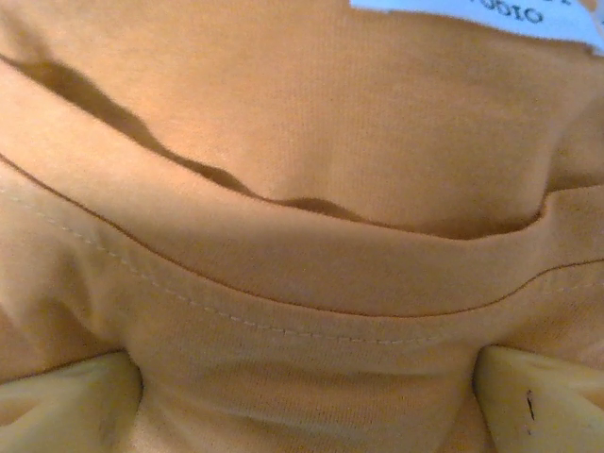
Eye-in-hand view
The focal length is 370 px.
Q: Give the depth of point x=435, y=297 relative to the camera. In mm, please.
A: Approximately 80mm.
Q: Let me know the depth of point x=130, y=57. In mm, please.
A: I'd say 76mm.
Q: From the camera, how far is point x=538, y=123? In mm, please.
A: About 80mm.
